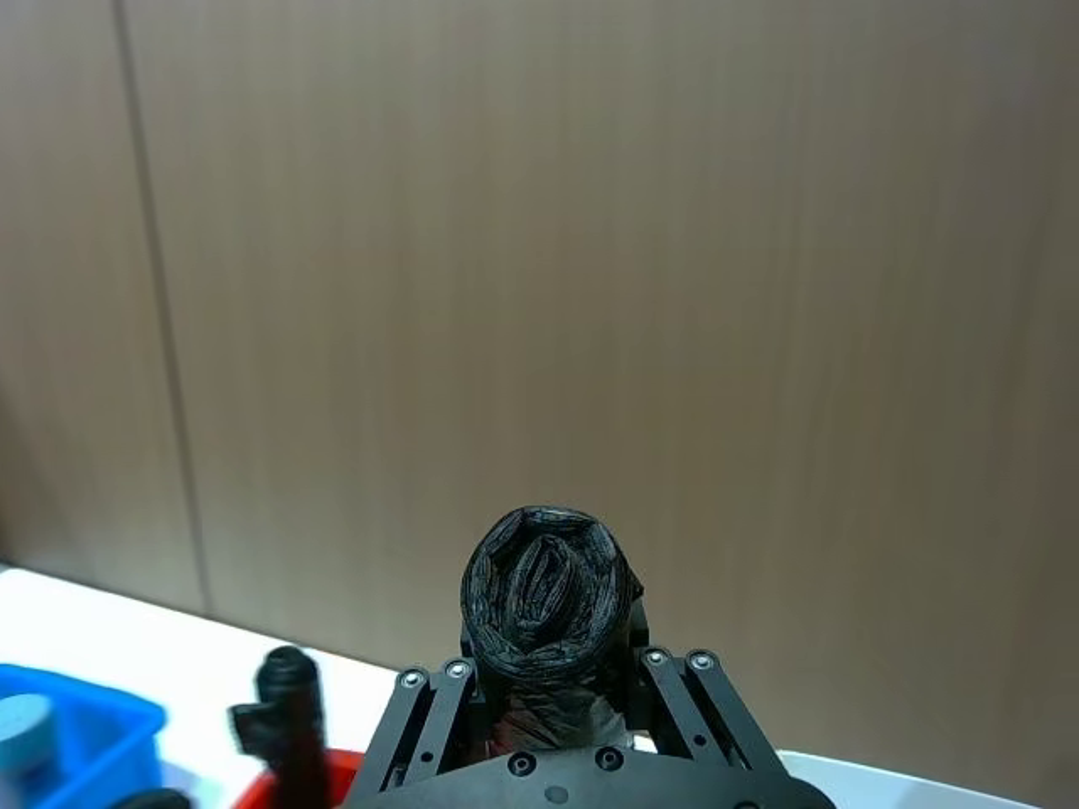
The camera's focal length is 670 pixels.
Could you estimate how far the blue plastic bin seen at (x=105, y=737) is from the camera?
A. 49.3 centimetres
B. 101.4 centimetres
A. 49.3 centimetres
